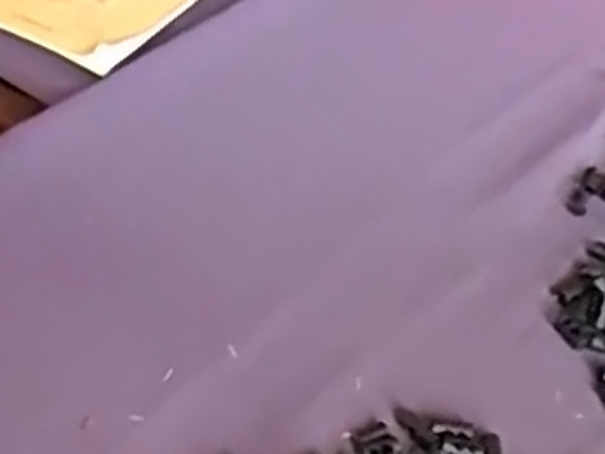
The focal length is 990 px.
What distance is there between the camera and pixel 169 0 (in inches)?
28.65

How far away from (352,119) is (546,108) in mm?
126

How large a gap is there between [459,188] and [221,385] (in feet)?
0.677

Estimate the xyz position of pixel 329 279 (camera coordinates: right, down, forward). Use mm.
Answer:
(14, 28, 530)

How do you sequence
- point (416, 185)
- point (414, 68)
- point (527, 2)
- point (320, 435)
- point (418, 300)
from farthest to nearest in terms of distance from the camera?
point (527, 2), point (414, 68), point (416, 185), point (418, 300), point (320, 435)

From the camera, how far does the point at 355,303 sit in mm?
519

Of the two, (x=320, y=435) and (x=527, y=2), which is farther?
(x=527, y=2)

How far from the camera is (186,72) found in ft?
2.140

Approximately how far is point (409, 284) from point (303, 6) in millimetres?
275

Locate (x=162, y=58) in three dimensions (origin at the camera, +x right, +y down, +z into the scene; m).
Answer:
(-0.094, -0.112, 0.666)

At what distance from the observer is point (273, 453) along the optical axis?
0.443 metres

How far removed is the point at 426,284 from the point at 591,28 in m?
0.297

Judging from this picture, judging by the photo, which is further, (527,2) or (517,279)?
(527,2)

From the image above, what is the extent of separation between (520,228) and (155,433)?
0.249m

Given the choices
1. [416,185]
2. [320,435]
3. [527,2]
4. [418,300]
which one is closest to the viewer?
[320,435]

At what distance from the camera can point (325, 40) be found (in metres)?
0.696

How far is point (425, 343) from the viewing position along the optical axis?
0.505 m

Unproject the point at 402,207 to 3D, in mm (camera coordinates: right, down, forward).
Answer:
(55, -10, 578)

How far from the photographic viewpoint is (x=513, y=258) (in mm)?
559

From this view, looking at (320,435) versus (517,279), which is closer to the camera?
(320,435)

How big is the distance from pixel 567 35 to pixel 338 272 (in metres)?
0.299

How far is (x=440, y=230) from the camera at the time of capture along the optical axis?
569 millimetres

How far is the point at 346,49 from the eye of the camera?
0.692 meters
